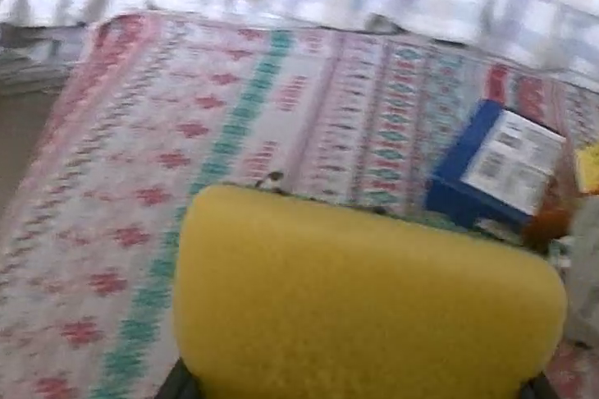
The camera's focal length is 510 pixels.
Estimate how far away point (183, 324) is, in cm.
10.2
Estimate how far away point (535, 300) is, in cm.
9.7
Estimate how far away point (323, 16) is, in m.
0.315
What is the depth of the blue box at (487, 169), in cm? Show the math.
True size ≈ 5.7 cm
Opposite edges: (447, 149), (544, 198)
Size in pixels = sqrt((544 - 447)^2 + (198 - 149)^2) = 109 px
Distance from the camera = focal length * true size / size in pixels = 510 * 5.7 / 109 = 26.7 cm
